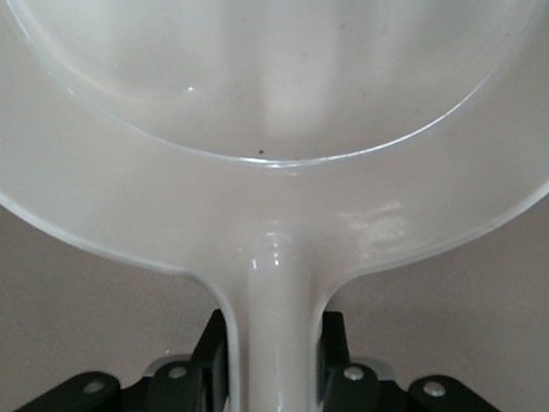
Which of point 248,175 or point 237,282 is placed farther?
point 248,175

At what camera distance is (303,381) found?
0.140 metres

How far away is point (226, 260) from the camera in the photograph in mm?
156

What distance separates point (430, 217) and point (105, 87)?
5.20 inches

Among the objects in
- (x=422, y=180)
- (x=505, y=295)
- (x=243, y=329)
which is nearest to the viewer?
(x=243, y=329)

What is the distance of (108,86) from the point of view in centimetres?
18.2

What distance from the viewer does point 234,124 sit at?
0.186m

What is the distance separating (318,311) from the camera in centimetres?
14.8

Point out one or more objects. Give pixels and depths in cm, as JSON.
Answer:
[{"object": "beige dustpan", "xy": [278, 68], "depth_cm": 17.7}]

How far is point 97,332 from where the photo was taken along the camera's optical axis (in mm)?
230

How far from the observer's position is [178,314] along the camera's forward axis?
225mm

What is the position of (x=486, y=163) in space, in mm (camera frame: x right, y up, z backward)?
(74, 15, -155)

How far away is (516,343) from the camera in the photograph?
0.760ft

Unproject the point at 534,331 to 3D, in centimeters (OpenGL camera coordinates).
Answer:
(13.2, -6.4, -22.8)

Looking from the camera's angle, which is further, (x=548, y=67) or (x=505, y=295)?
(x=505, y=295)

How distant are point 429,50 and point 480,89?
0.081 ft

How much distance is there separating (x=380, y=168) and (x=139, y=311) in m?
0.131
